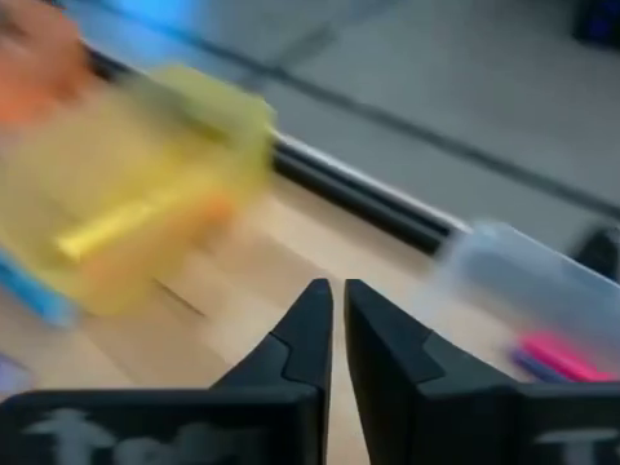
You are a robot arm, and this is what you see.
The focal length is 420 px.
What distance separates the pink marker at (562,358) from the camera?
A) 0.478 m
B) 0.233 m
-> B
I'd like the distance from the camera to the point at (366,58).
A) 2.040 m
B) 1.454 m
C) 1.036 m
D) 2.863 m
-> A
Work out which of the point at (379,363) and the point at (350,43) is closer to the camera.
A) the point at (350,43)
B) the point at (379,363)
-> B
